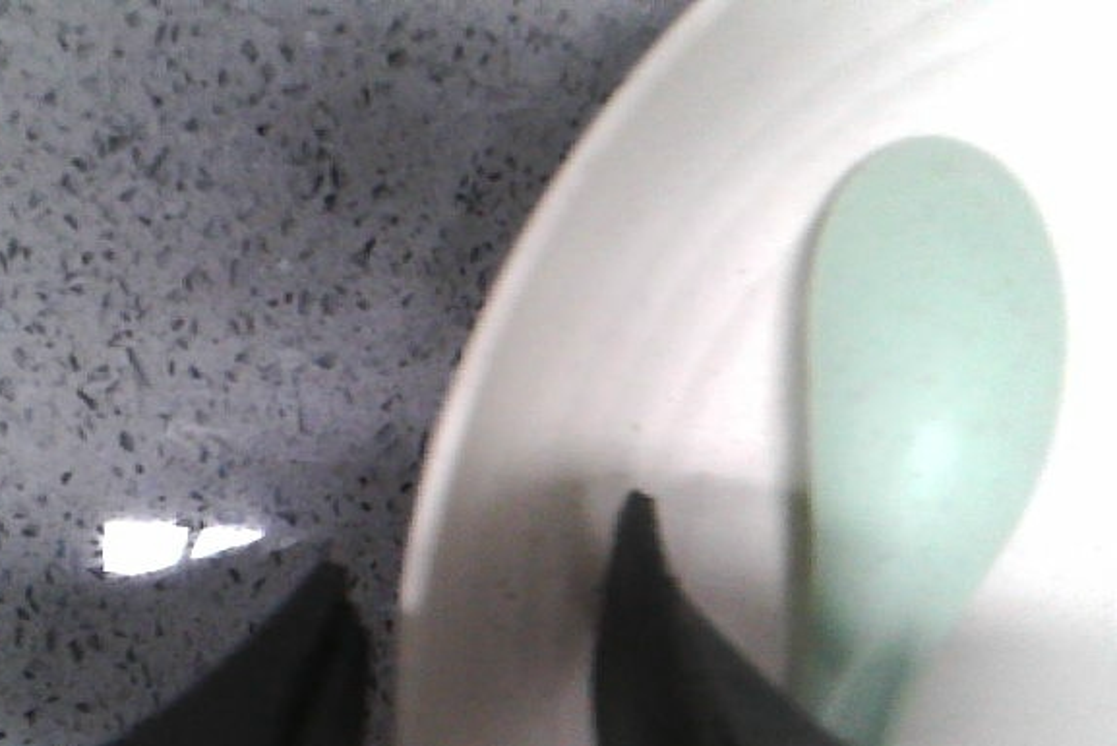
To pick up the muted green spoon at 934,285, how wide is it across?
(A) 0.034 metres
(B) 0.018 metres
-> A
